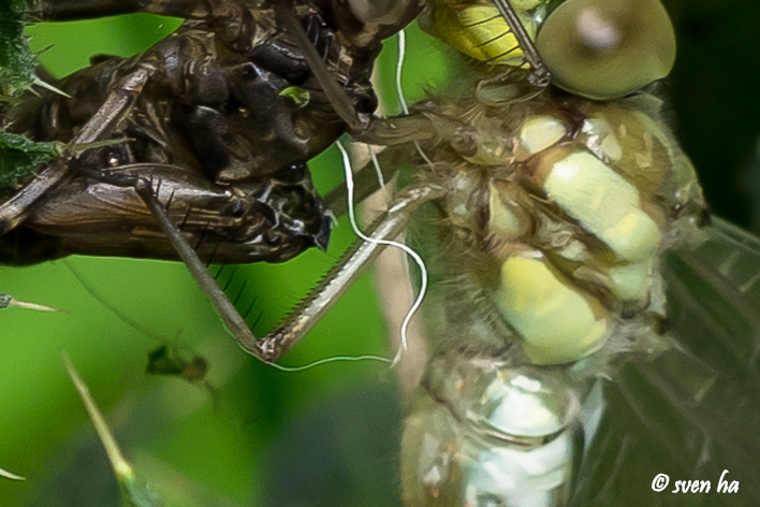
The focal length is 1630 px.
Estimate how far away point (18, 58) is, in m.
0.056
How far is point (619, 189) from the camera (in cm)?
7.3
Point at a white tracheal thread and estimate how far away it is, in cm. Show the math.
Position in the image: (389, 244)
Edge pixels: (337, 141), (408, 347)
Size in pixels = √((408 - 337)² + (347 - 141)²) = 218 px
Real size ≈ 1.0 cm
Distance from the camera = focal length × real size / size in pixels = 1630 × 1.0 / 218 = 7.5 cm
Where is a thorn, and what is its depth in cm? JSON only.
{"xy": [33, 306], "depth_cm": 6.0}
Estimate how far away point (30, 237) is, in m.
0.068
